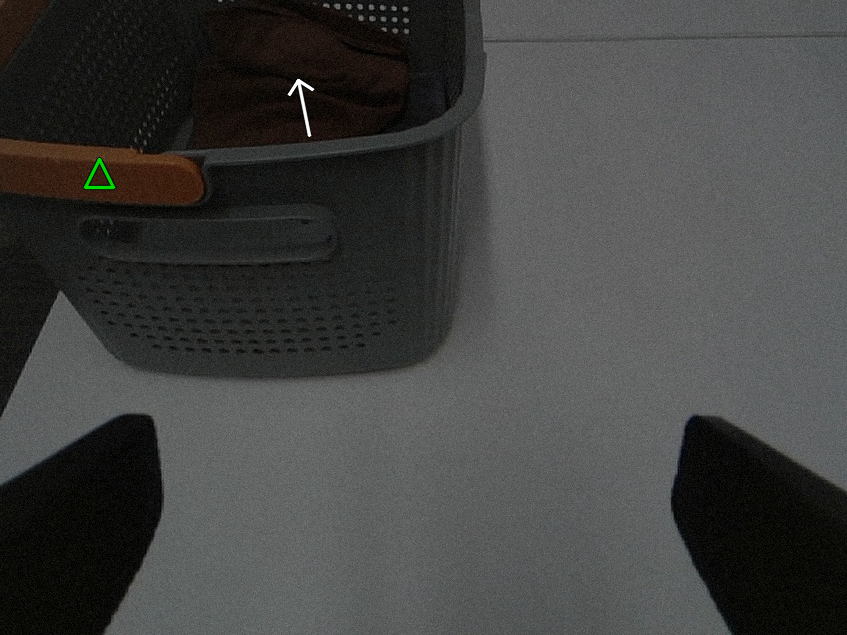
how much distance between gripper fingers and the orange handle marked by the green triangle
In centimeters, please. Approx. 20.3 cm
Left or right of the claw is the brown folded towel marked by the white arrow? Left
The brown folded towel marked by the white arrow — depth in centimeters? Approx. 51.1 cm
